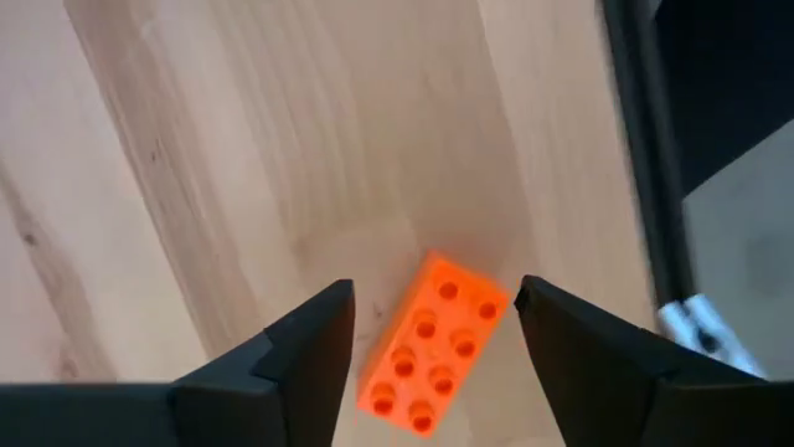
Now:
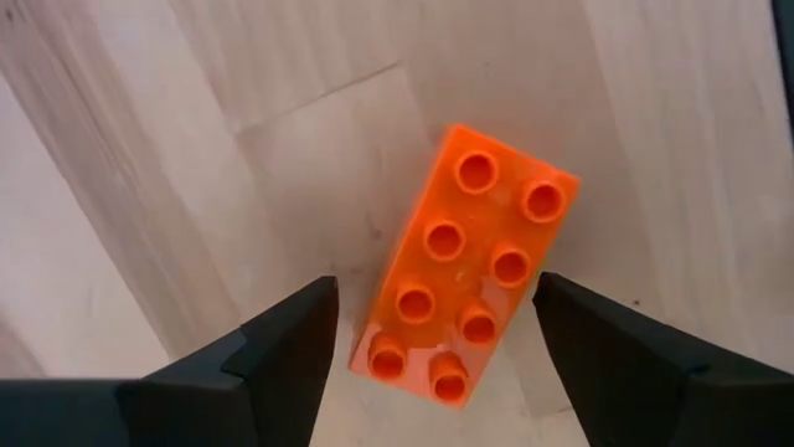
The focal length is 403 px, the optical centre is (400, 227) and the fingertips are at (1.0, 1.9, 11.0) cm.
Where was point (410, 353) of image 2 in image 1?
[398, 399]
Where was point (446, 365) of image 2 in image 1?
[421, 409]
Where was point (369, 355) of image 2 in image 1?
[371, 398]
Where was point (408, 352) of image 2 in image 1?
[400, 398]
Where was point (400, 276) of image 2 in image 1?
[396, 349]
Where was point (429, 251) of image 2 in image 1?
[417, 335]
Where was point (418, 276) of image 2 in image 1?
[408, 350]
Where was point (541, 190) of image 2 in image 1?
[486, 304]
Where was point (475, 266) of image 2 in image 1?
[444, 347]
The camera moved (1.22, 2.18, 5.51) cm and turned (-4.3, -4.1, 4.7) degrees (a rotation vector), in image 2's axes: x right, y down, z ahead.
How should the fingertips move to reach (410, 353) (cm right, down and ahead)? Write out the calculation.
In image 1: (398, 399)
Lens distortion: small
Without the rotation = (398, 399) rotated by (4.3, 4.1, -4.7) degrees = (439, 363)
Shift in x = 439 - 410 = 29 px
Pixels from centre = 439 - 400 = 39 px
Depth = (focal length · move right - pixels from centre · move ahead) / shift = (403 · 1.22 - 39 · 5.51) / 29 = (491.66 - 214.89) / 29 = 276.77 / 29 = 9.5 cm
Right of the camera = (x - centre x) · depth / focal length = (410 - 400) · 9.5 / 403 = 0.2 cm
Down from the camera = (y - centre y) · depth / focal length = (353 - 227) · 9.5 / 403 = 3.0 cm
Offset = (right, down, depth) - fingertips = (0.2, 3.0, 9.5) - (1.0, 1.9, 11.0) = (-0.8, 1.1, -1.5) cm
Would closing now pinch that exact spot? yes
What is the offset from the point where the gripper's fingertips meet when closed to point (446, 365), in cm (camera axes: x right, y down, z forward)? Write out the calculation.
In image 1: (421, 409)
Lens distortion: small, but the shift is too small to rely on once the turn is undone
Depth by eye ≈ 9.6 cm
Right of the camera = (x - centre x) · depth / focal length = (446 - 400) · 9.6 / 403 = 1.1 cm
Down from the camera = (y - centre y) · depth / focal length = (365 - 227) · 9.6 / 403 = 3.3 cm
Offset = (right, down, depth) - fingertips = (1.1, 3.3, 9.6) - (1.0, 1.9, 11.0) = (0.1, 1.4, -1.4) cm
Would closing now pinch that exact spot? yes
